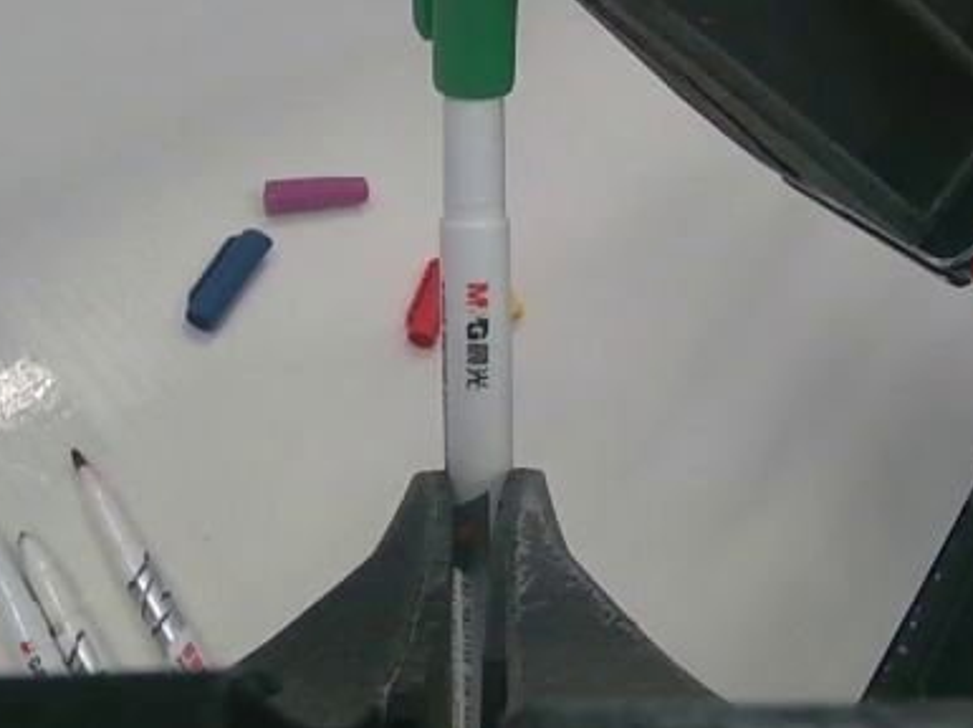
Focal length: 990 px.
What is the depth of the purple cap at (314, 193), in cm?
39.6
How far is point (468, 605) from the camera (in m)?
0.117
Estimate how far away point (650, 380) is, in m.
0.419
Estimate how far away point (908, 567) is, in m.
0.441
